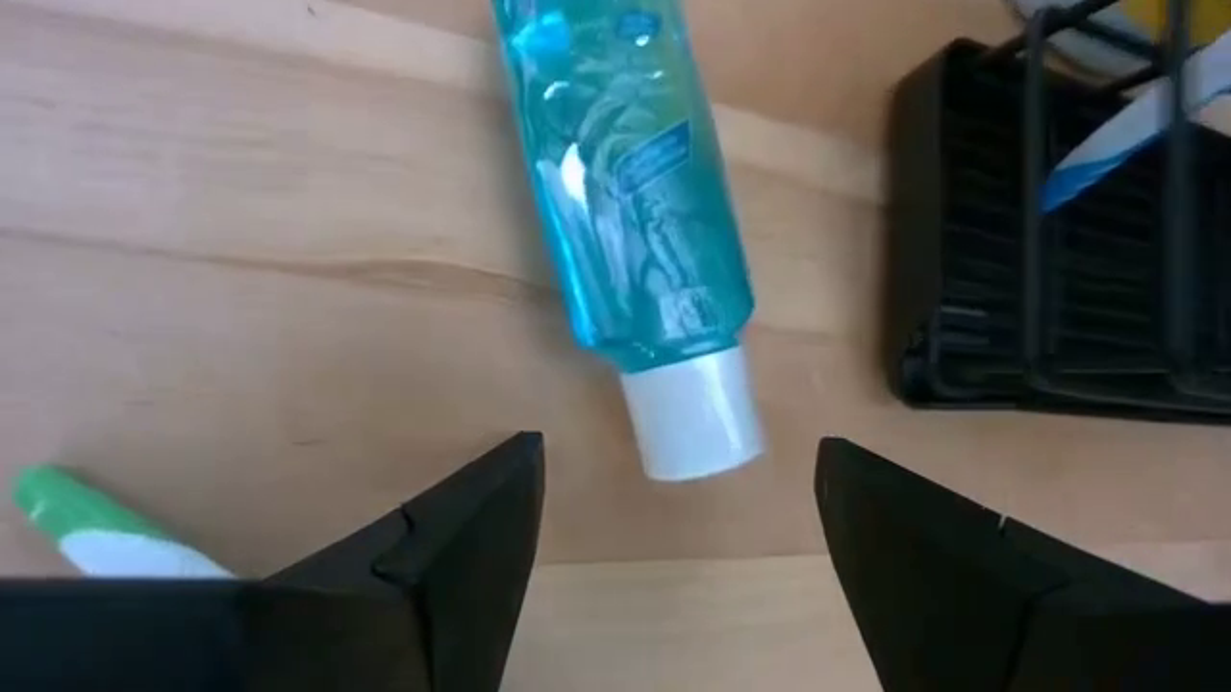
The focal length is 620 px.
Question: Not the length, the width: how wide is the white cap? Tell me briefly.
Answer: Around 20 mm, I'd say.

